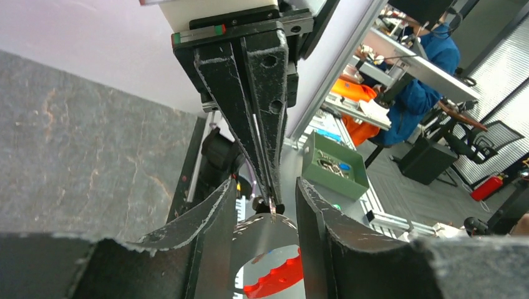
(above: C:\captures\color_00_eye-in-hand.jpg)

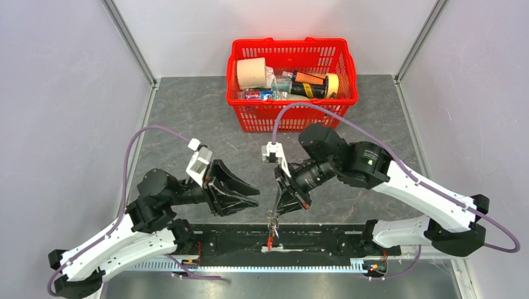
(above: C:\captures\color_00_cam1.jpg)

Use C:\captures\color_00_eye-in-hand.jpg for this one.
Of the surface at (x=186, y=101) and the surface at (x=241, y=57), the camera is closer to the surface at (x=241, y=57).
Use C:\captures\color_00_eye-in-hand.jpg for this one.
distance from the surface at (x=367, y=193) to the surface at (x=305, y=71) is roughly 43.6 cm
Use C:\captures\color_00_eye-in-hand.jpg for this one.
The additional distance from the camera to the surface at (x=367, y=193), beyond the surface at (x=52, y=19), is 20.8 cm.
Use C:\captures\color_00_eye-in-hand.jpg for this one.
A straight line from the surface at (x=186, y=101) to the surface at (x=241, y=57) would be 71.2 cm long.
